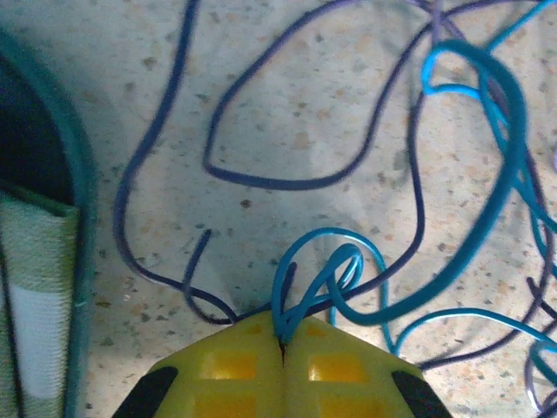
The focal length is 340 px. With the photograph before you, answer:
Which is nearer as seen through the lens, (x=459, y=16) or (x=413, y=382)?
(x=413, y=382)

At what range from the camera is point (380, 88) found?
83 millimetres

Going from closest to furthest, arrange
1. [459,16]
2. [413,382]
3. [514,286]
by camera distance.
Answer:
1. [413,382]
2. [459,16]
3. [514,286]

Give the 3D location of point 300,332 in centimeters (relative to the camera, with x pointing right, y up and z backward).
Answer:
(0.5, -2.9, -7.8)

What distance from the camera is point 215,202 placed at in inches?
3.29

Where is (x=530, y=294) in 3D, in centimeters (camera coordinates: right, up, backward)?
(7.9, -2.7, -10.6)

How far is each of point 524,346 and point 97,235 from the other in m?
0.134

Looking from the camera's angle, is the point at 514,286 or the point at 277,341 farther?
the point at 514,286

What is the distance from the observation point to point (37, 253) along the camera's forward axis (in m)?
0.062

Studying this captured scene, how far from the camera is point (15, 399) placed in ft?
0.230

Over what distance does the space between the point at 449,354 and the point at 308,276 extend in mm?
56

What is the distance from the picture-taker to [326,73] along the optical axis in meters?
0.080

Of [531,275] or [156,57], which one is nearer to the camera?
[156,57]

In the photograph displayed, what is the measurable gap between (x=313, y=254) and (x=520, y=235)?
0.063 m

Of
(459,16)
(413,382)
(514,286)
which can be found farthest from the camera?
(514,286)

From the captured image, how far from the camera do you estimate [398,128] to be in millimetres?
86

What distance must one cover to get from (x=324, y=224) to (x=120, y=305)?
2.22 inches

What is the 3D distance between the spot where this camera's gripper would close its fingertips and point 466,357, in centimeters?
6.3

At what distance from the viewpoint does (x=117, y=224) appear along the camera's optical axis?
8.1 cm

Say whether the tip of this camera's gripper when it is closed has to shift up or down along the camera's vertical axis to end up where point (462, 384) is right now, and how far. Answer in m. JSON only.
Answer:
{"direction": "down", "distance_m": 0.024}

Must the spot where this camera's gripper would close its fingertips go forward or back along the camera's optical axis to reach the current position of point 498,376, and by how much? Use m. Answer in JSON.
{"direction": "forward", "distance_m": 0.019}

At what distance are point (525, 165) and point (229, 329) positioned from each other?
0.299 ft

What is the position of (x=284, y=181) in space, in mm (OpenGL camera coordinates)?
(1, 7, -85)

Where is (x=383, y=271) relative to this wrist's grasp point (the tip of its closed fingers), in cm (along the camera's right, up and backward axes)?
(2.8, 1.7, -0.2)

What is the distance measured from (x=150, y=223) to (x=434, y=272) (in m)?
0.080

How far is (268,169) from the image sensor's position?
0.275 feet

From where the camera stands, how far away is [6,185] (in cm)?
6.1
